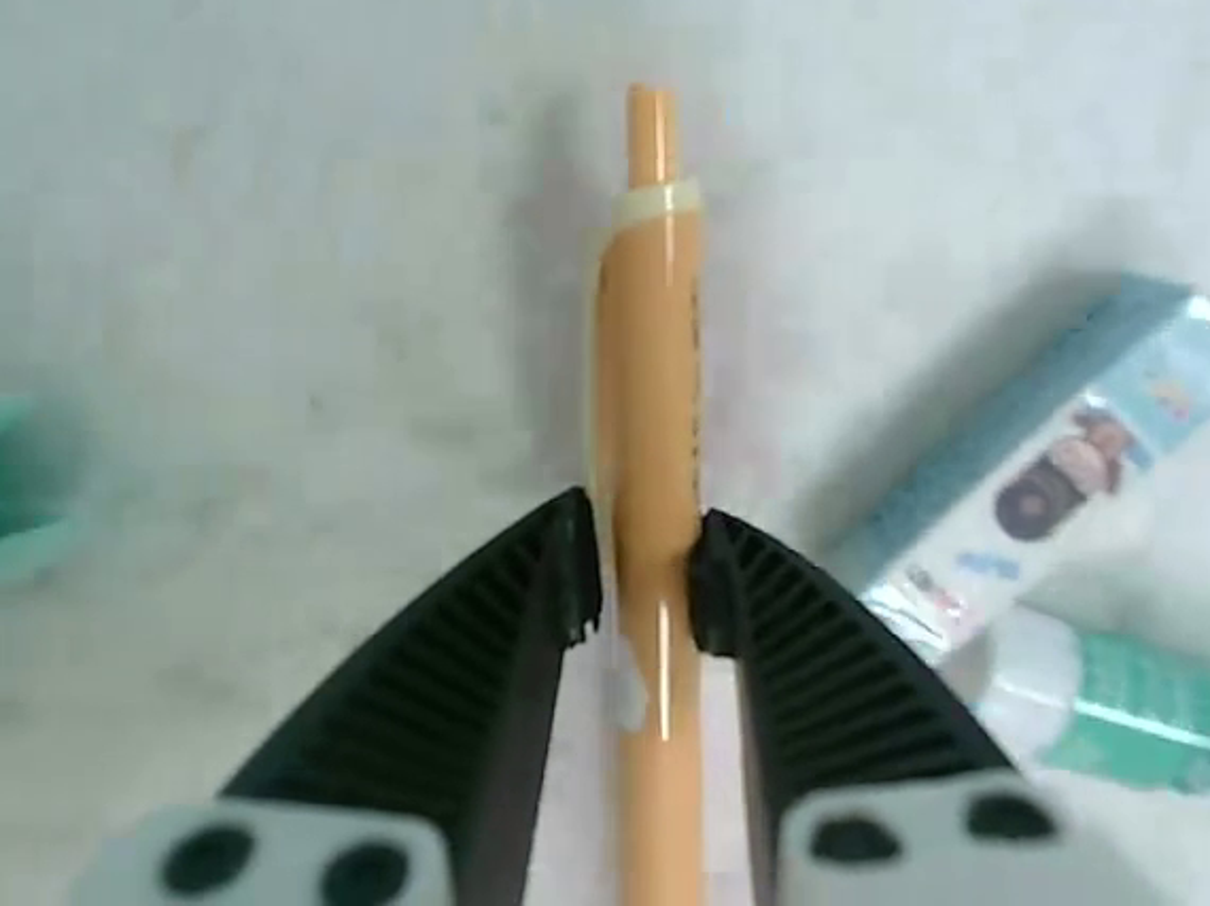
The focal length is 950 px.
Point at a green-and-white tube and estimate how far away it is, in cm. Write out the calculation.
Pixel: (1189, 726)
Edge pixels: (1161, 790), (1194, 659)
Apparent size = sqrt((1194 - 1161)**2 + (790 - 659)**2) = 135 px
True size ~ 1.8 cm
Distance = focal length * true size / apparent size = 950 * 1.8 / 135 = 12.7 cm
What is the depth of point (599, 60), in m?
0.131
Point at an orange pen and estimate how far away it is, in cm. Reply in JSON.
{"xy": [648, 376], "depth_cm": 11.5}
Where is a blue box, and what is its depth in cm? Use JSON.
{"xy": [1062, 472], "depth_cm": 11.6}
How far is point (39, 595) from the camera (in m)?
0.144
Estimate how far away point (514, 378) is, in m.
0.140
